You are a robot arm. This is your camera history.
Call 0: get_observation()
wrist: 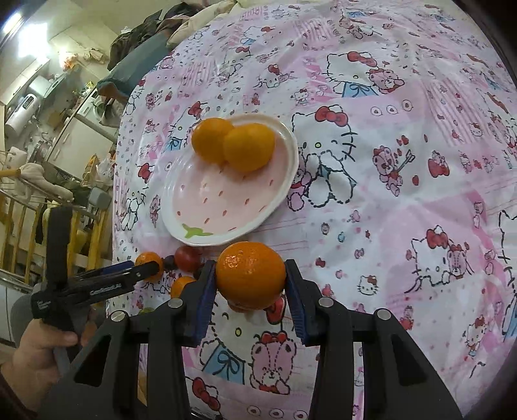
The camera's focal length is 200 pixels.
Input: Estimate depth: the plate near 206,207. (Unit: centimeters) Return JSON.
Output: {"result_cm": 25.9}
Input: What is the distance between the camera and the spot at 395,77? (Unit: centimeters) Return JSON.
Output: {"result_cm": 16.5}
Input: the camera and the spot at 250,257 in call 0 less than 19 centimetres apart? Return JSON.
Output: {"result": true}
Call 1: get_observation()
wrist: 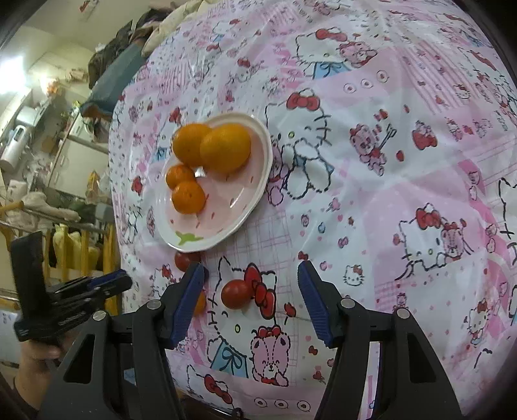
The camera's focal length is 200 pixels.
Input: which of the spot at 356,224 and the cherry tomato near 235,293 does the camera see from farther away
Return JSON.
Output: {"result": "cherry tomato near 235,293"}
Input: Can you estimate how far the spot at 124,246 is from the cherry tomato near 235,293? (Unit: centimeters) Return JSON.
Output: {"result_cm": 28.0}
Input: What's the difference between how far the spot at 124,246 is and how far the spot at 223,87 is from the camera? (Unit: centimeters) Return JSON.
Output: {"result_cm": 5.5}
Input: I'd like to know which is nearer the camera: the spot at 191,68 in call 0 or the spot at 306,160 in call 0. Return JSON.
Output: {"result": "spot at 306,160 in call 0"}
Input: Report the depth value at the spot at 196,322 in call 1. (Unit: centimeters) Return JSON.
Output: {"result_cm": 22.0}
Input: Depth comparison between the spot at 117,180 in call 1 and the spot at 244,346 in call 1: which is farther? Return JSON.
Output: {"result": "spot at 117,180 in call 1"}
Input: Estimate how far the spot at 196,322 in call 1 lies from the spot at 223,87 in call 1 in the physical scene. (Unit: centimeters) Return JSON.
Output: {"result_cm": 35.1}
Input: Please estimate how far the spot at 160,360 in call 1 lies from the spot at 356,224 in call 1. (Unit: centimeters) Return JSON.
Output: {"result_cm": 16.2}
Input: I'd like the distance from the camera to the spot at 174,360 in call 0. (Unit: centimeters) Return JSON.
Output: {"result_cm": 4.7}
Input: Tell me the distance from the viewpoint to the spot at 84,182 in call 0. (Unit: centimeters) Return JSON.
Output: {"result_cm": 154.5}
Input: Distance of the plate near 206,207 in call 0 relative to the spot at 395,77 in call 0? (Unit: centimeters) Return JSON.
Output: {"result_cm": 32.2}
